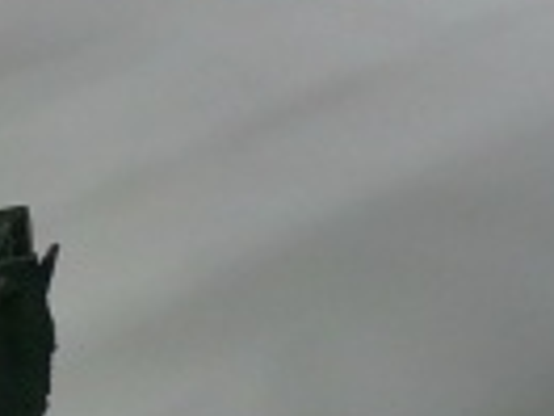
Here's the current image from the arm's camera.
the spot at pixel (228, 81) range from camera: 28.7 cm.
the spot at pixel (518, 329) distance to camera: 21.4 cm.
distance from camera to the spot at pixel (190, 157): 26.1 cm.
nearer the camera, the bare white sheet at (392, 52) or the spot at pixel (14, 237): The spot at pixel (14, 237).
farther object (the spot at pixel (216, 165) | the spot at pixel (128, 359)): The spot at pixel (216, 165).
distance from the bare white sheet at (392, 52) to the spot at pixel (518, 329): 11.6 cm.
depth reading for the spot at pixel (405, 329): 21.4 cm.
